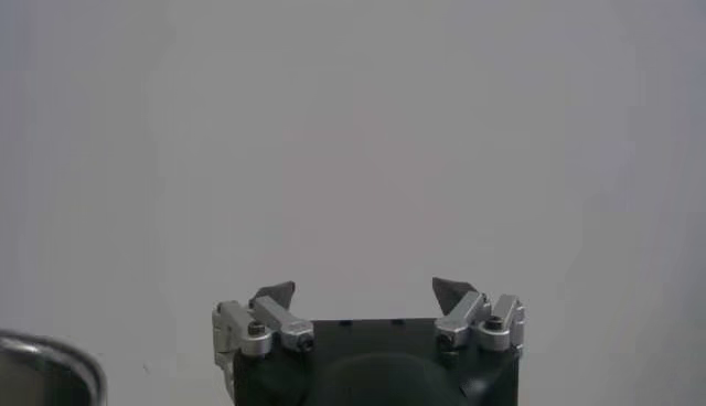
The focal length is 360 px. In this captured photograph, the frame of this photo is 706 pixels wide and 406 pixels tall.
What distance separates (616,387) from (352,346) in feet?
1.604

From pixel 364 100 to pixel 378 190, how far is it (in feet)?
0.397

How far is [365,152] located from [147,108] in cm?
30.1

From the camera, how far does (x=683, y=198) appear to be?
0.479 meters

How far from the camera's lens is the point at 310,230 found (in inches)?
18.76

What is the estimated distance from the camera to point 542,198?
478 mm

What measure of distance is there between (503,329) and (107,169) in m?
0.527

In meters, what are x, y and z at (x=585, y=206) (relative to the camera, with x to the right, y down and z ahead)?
(0.304, -0.004, 0.477)

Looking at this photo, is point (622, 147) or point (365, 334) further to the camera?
point (622, 147)

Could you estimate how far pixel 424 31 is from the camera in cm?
48.5

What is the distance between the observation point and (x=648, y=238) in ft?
1.556

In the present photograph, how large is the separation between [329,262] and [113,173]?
0.314 m

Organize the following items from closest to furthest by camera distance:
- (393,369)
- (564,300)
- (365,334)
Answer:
(393,369) → (365,334) → (564,300)

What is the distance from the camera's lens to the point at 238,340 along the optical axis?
0.148 m

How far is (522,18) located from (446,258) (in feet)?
1.101

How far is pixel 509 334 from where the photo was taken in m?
0.150

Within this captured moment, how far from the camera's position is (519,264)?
472mm

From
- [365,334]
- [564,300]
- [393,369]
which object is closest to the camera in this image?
[393,369]

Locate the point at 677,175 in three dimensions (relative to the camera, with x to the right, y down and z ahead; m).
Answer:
(0.431, -0.045, 0.481)

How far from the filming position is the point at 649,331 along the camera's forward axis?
1.526 ft

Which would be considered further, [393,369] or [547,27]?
[547,27]

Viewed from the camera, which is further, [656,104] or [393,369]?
[656,104]

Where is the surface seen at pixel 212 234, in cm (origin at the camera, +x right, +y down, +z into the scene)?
(-18.8, 3.3, 47.7)
